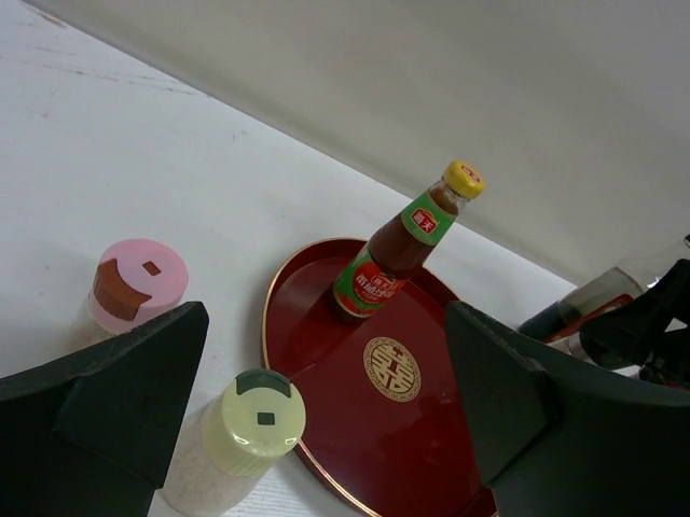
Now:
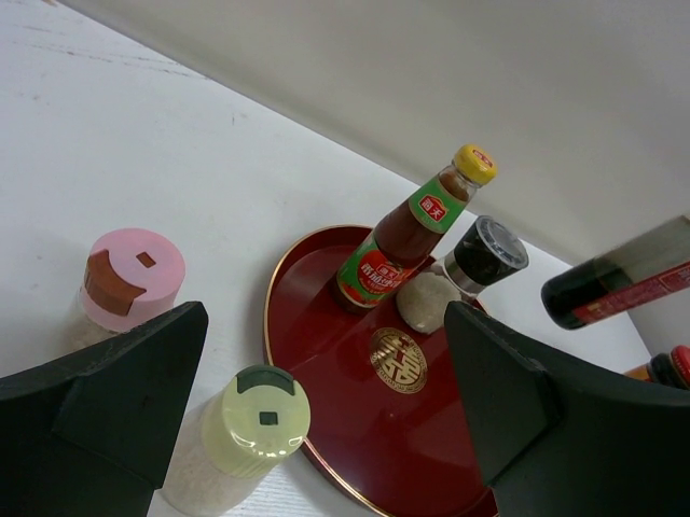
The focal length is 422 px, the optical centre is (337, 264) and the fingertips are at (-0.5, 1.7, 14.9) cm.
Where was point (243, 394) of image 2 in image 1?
[242, 396]
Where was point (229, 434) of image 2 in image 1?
[228, 433]
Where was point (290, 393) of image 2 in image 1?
[287, 395]
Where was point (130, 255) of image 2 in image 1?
[137, 264]
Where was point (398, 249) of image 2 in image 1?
[391, 260]
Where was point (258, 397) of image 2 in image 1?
[256, 399]
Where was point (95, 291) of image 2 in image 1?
[103, 297]
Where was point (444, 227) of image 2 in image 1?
[435, 239]
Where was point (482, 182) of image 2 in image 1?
[470, 197]
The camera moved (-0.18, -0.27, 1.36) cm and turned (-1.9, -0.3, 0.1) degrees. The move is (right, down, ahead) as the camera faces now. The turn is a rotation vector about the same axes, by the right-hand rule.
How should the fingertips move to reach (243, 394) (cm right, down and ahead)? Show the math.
Match in image 1: (242, 396)
Lens distortion: small
Corrected for the turn = (242, 396) rotated by (1.9, 0.3, -0.1) degrees = (245, 381)
Disparity in y = 381 - 394 = -13 px
Pixels from centre = 381 - 264 = 117 px
Depth = (focal length * move down - pixels from centre * move ahead) / disparity = (422 * (-0.27) - 117 * 1.36) / (-13) = (-113.94 - 159.12) / (-13) = -273.06 / (-13) = 21.0 cm
Right of the camera = (x - centre x) * depth / focal length = (243 - 337) * 21.0 / 422 = -4.7 cm
Down from the camera = (y - centre y) * depth / focal length = (394 - 264) * 21.0 / 422 = 6.5 cm
From the fingertips = (right, down, depth) - fingertips = (-4.7, 6.5, 21.0) - (-0.5, 1.7, 14.9) = (-4.2, 4.8, 6.1) cm
Is that point where the fingertips would close? no
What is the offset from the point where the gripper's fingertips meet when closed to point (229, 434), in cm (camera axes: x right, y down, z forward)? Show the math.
Match in image 1: (228, 433)
Lens distortion: small
Corrected for the turn = (228, 433) rotated by (1.9, 0.3, -0.1) degrees = (232, 417)
Disparity in y = 417 - 434 = -17 px
Pixels from centre = 417 - 264 = 153 px
Depth = (focal length * move down - pixels from centre * move ahead) / disparity = (422 * (-0.27) - 153 * 1.36) / (-17) = (-113.94 - 208.08) / (-17) = -322.02 / (-17) = 18.9 cm
Right of the camera = (x - centre x) * depth / focal length = (229 - 337) * 18.9 / 422 = -4.8 cm
Down from the camera = (y - centre y) * depth / focal length = (434 - 264) * 18.9 / 422 = 7.6 cm
From the fingertips = (right, down, depth) - fingertips = (-4.8, 7.6, 18.9) - (-0.5, 1.7, 14.9) = (-4.3, 5.9, 4.0) cm
Is that point where the fingertips would close? no
